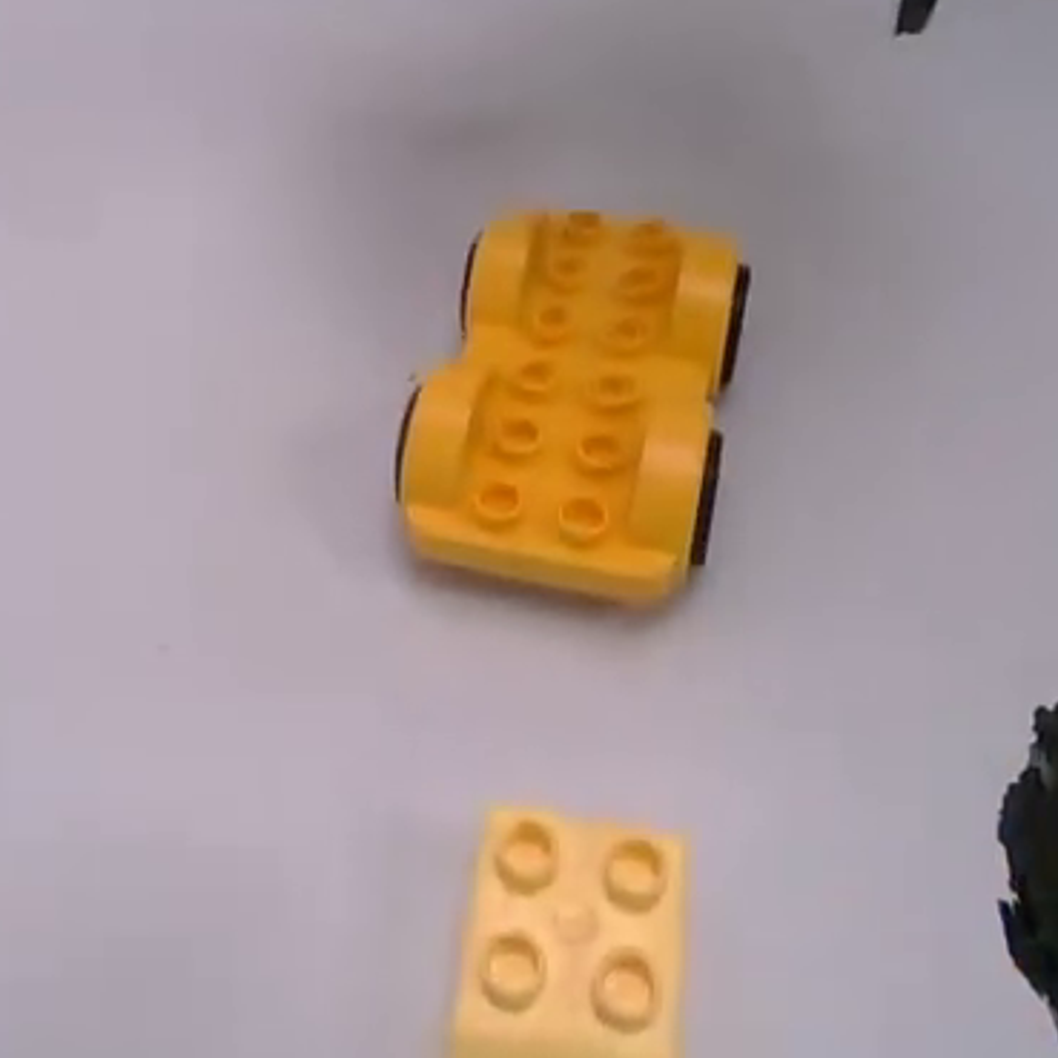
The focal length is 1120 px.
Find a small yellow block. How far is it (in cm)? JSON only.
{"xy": [572, 956], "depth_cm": 15.6}
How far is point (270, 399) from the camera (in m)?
0.258
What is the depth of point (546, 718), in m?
0.203
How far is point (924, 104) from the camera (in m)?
0.314
